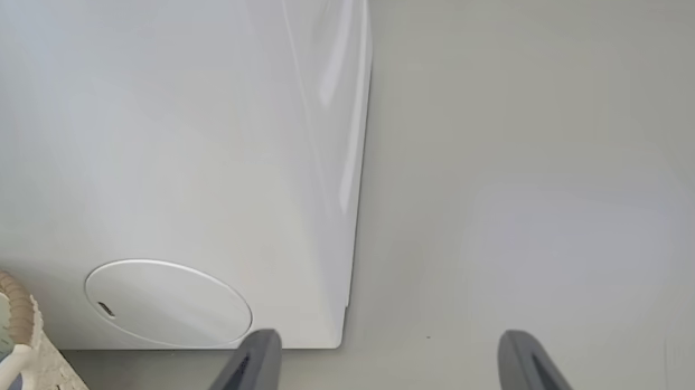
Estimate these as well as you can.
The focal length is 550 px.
Operator: Report the depth value at the point at (x=629, y=6). (in inches) Format: JSON
Robot: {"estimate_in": 25.9}
Operator: Hey, which is nearer the camera, the point at (x=580, y=357) or the washing machine seen at (x=103, y=81)? Format: JSON
Robot: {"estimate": "washing machine seen at (x=103, y=81)"}
Operator: Camera-to-little round service cover seen at (x=169, y=303) range? (in inches) Format: JSON
Robot: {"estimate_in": 13.4}
Operator: I want to know how far the point at (x=29, y=124) is from the camera. (in inches) Format: JSON
Robot: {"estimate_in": 9.5}
Operator: Give the 3D distance separating the little round service cover seen at (x=169, y=303) and the washing machine seen at (x=103, y=81). (in inches) Format: JSON
Robot: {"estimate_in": 6.4}
Operator: How far away does the point at (x=93, y=372) sit from the point where this was shot? (in inches) Format: JSON
Robot: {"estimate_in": 15.8}
Operator: Depth check: which is nearer the camera, the point at (x=452, y=289) or the point at (x=221, y=95)? Format: JSON
Robot: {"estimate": "point at (x=221, y=95)"}
Operator: Please tell me the depth of the point at (x=197, y=176) as seen from the camera. (in inches) Format: JSON
Robot: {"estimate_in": 10.1}
